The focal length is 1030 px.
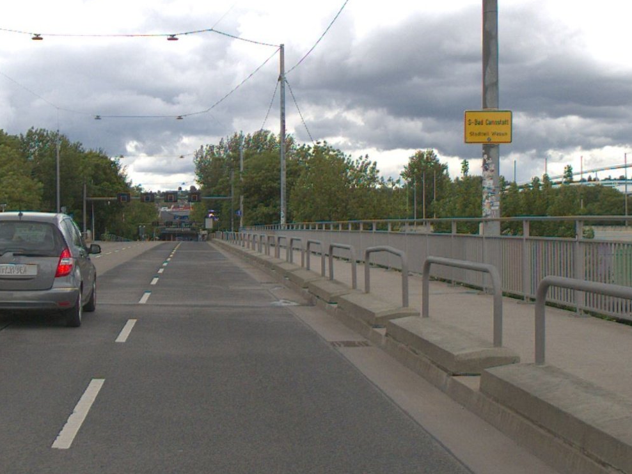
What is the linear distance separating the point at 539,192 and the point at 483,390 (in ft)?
188

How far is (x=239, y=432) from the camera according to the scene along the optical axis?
24.4ft

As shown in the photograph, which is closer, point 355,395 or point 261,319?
point 355,395

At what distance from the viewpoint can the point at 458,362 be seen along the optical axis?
31.4ft

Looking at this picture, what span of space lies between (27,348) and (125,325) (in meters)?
3.00

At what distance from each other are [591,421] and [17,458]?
11.6ft

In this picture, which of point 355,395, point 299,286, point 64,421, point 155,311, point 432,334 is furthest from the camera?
point 299,286

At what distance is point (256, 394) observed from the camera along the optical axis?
8.95 m

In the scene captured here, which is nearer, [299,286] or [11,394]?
[11,394]

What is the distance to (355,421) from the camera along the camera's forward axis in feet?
26.0

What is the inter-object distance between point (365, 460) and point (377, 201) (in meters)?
55.6

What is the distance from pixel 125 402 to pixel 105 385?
82 centimetres

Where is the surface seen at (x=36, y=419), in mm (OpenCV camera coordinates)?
(-2097, 1304, 7621)

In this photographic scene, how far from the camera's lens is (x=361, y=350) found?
40.0 ft

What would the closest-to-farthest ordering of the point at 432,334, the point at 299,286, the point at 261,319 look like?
1. the point at 432,334
2. the point at 261,319
3. the point at 299,286

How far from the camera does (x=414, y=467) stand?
6.57 meters

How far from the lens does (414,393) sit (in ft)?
30.4

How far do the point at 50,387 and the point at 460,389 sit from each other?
3.64m

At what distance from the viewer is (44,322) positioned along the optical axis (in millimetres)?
14573

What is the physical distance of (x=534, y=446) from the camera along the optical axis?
7189 mm

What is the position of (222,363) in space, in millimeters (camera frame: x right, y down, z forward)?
(-996, 1274, 10925)

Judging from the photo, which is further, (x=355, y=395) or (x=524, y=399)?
(x=355, y=395)

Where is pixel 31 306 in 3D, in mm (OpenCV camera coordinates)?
(-3687, 868, 13166)
